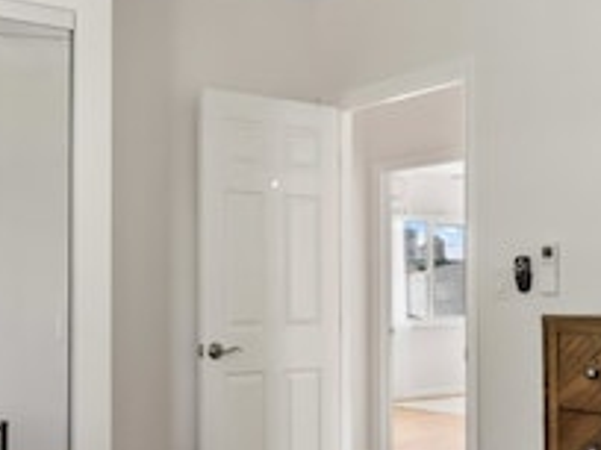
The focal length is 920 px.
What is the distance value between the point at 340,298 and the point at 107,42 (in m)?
1.97

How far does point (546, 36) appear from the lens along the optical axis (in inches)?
150

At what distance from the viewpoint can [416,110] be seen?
6.78 meters

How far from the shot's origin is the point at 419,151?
6.74m

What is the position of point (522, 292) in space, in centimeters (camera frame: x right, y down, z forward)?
(83, 28, 375)

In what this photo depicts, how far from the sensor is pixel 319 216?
15.1 ft

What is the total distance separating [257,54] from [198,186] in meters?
0.79

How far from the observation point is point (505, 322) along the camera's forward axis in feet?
12.5

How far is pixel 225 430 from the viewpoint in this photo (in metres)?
4.12

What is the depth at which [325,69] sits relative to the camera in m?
4.78

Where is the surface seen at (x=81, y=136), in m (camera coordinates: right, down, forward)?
(-0.75, -0.30, 3.09)

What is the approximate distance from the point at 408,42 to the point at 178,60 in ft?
3.34

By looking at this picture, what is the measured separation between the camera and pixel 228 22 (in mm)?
4495

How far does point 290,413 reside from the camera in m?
4.38

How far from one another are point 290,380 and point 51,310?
5.44 ft

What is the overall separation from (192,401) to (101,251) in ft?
4.20

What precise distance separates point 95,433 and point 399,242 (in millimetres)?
7153

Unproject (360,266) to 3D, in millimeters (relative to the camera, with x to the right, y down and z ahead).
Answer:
(404, 316, 6870)
